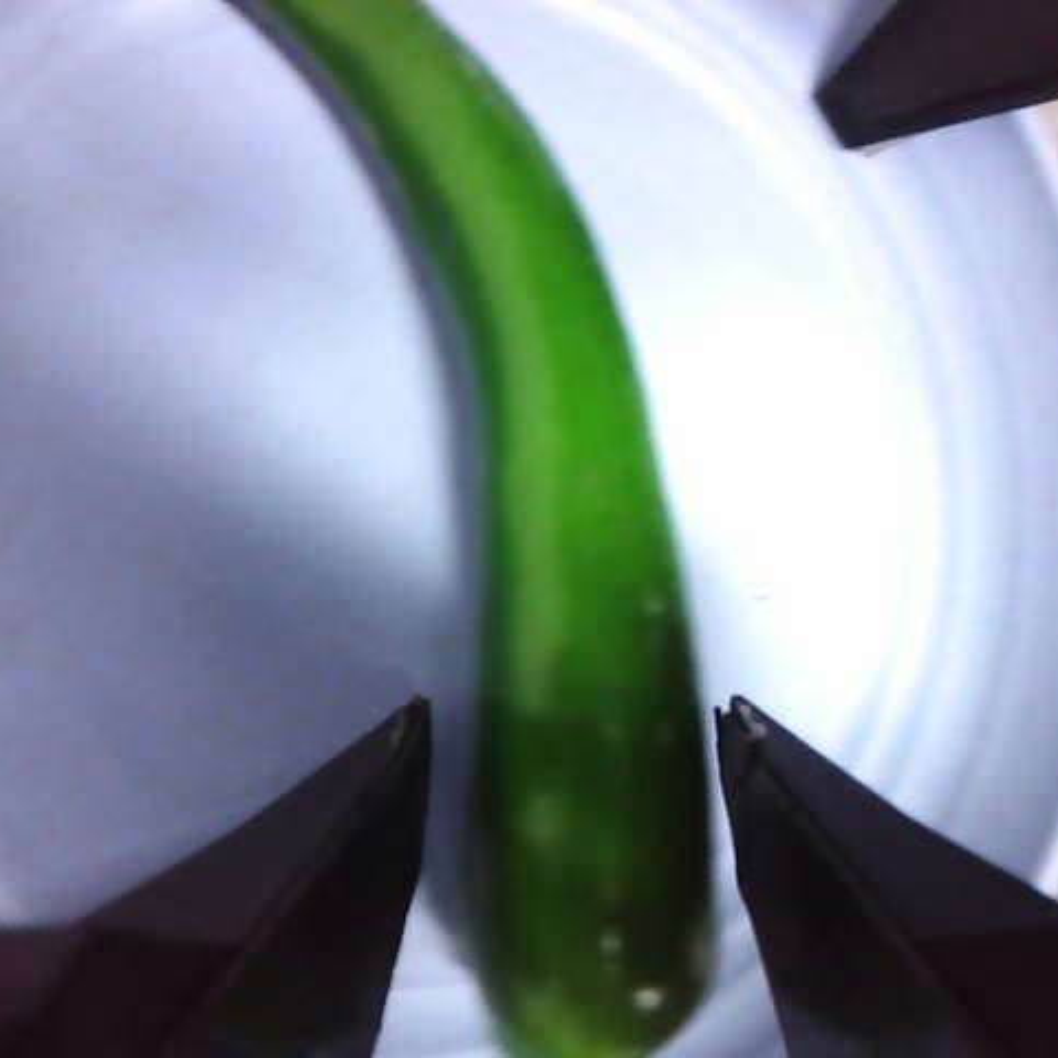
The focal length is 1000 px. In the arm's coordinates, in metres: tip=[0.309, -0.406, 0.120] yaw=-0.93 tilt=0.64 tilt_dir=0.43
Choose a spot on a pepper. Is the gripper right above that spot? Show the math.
Pepper: pixel (563, 554)
Going straight down, the gripper lands at: (541, 749)
Offset right in the picture ≈ 0.004 m
Offset up in the picture ≈ 0.036 m
Picture right, in the arm's axes = (cos(yaw), sin(yaw)) = (cos(-0.93), sin(-0.93)) = (0.598, -0.802)
Picture up, in the arm's axes = (-sin(yaw), cos(yaw)) = (0.802, 0.598)
Move = offset right × picture right + offset up × picture up = 0.004 × (0.598, -0.802) + 0.036 × (0.802, 0.598) = (0.031, 0.018) m
Target = tip + move = (0.309, -0.406) + (0.031, 0.018) = (0.340, -0.388) m
Distance to move = √(0.031² + 0.018²) = 0.036 m
Lined up (within 0.02 m)? 0.036 ≥ 0.02, so no
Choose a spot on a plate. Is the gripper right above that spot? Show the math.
Plate: pixel (893, 441)
Going straight down, the gripper lands at: (541, 749)
Offset right in the picture ≈ 0.072 m
Offset up in the picture ≈ 0.061 m
Picture right, in the arm's axes = (cos(yaw), sin(yaw)) = (cos(-0.93), sin(-0.93)) = (0.598, -0.802)
Picture up, in the arm's axes = (-sin(yaw), cos(yaw)) = (0.802, 0.598)
Move = offset right × picture right + offset up × picture up = 0.072 × (0.598, -0.802) + 0.061 × (0.802, 0.598) = (0.092, -0.021) m
Target = tip + move = (0.309, -0.406) + (0.092, -0.021) = (0.401, -0.427) m
Distance to move = √(0.092² + (-0.021)²) = 0.094 m
Lined up (within 0.02 m)? 0.094 ≥ 0.02, so no
